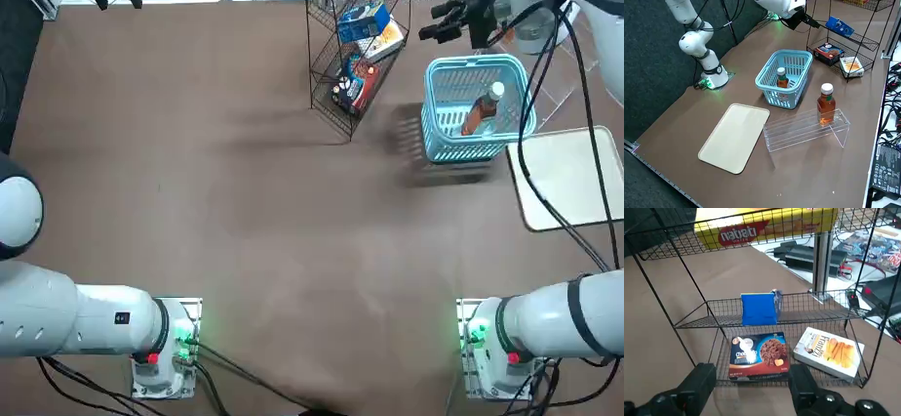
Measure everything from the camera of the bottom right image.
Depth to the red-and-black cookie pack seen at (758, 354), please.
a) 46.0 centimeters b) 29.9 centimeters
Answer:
a
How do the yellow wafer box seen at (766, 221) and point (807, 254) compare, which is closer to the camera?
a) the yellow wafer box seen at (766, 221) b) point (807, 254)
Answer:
a
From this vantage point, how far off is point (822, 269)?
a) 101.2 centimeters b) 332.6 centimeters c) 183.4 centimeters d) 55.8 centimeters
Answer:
d
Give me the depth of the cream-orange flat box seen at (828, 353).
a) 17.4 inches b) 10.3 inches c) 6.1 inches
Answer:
a
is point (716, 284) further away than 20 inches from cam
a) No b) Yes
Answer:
b
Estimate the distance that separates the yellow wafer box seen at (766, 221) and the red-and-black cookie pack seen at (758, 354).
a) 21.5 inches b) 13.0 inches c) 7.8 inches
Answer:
b
